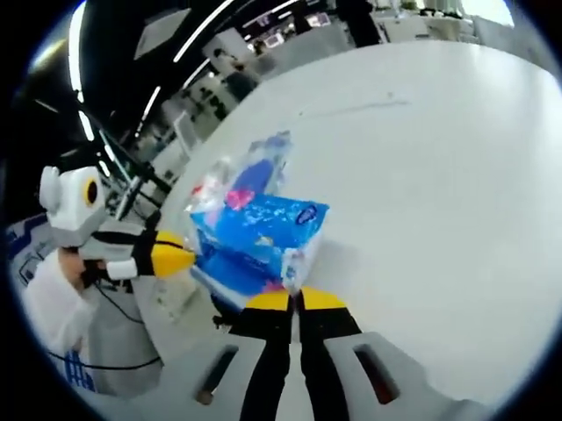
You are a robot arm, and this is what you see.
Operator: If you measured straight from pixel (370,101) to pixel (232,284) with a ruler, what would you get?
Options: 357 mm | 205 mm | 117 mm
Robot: 357 mm
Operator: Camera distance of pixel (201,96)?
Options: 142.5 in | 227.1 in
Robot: 142.5 in
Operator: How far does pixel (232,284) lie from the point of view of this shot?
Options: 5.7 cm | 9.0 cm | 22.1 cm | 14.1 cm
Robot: 14.1 cm
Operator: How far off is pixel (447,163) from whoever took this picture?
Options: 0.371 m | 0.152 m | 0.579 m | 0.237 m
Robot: 0.152 m
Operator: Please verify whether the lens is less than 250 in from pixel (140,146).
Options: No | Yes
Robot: Yes
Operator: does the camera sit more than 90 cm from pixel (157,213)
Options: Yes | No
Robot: No
